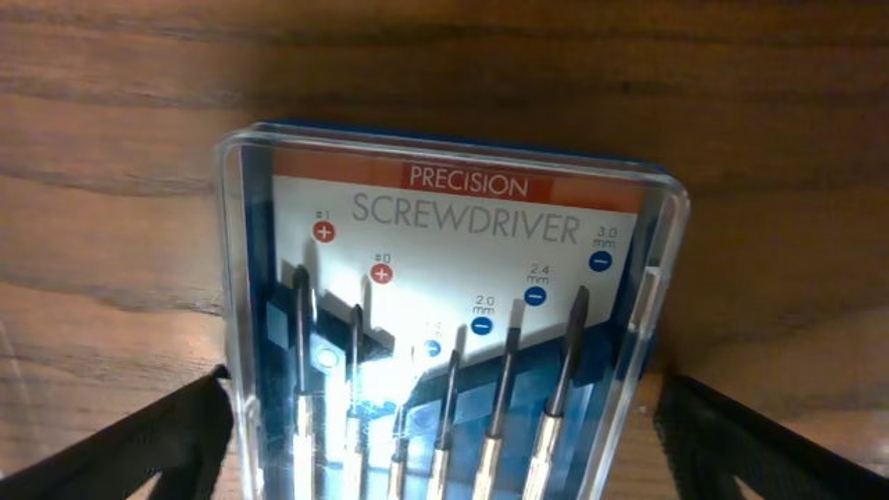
For the screwdriver located at (550, 418), what's the left/right correction for the gripper? right: 2.3 centimeters
Work out how far the screwdriver located at (550, 418) is from the camera's viewpoint. 9.2 centimeters
